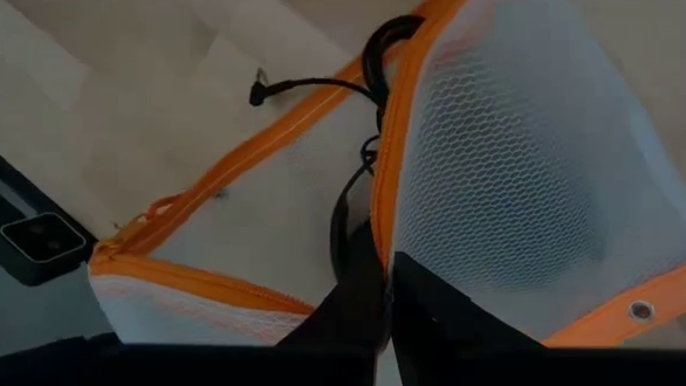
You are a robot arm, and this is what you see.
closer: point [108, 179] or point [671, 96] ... Point [671, 96]
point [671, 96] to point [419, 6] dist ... 15.3 cm
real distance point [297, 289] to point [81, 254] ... 18.1 cm
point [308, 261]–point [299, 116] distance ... 10.6 cm
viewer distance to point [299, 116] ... 26.1 cm
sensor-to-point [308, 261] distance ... 28.3 cm
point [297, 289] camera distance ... 29.0 cm
